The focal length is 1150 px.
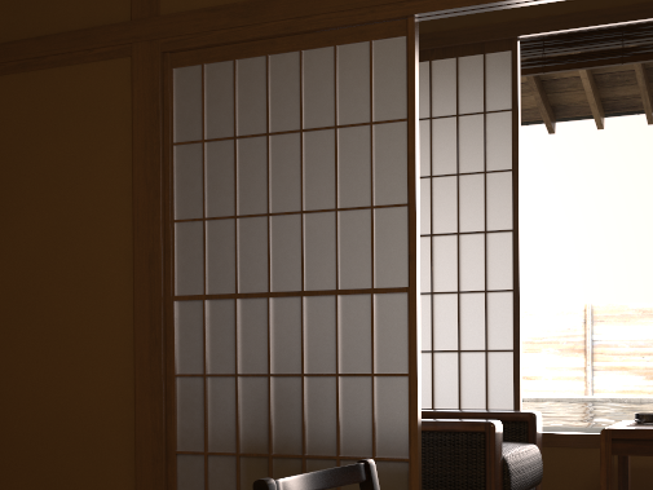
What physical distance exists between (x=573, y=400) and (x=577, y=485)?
5.52 meters

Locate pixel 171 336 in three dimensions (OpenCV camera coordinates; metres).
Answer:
(-0.59, 0.35, 4.33)

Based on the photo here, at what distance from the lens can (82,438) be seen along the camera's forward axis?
14.5ft

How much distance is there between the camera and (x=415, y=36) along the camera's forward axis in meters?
4.09

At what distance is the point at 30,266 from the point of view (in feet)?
15.0

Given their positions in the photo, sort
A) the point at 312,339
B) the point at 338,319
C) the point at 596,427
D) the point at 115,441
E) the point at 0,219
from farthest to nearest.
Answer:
the point at 312,339, the point at 596,427, the point at 0,219, the point at 115,441, the point at 338,319

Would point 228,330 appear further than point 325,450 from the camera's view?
Yes

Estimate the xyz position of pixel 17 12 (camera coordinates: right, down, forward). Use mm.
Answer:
(-1260, -946, 4700)

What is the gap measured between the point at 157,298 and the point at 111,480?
74 cm

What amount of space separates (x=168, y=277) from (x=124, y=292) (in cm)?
20

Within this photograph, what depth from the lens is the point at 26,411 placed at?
14.9ft

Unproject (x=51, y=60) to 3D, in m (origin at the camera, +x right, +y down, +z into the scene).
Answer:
(-1.10, -0.74, 4.61)

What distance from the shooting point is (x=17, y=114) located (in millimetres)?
4663

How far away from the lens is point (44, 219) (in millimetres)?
4571

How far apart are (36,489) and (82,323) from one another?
0.70 m

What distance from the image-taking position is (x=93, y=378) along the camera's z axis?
174 inches

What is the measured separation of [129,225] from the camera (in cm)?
442

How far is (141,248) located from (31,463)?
3.28ft

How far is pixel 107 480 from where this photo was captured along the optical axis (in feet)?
14.3

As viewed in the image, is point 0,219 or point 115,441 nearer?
point 115,441

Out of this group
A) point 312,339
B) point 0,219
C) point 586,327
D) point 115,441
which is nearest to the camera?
point 115,441

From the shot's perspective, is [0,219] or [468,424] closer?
[468,424]

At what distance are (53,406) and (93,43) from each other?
1442mm
